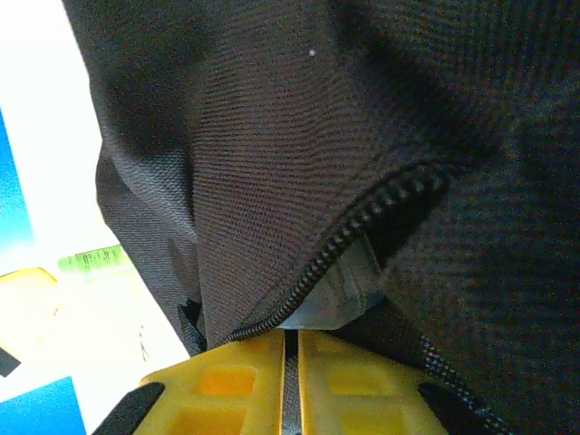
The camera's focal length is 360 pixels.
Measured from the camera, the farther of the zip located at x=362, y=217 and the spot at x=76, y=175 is the spot at x=76, y=175.
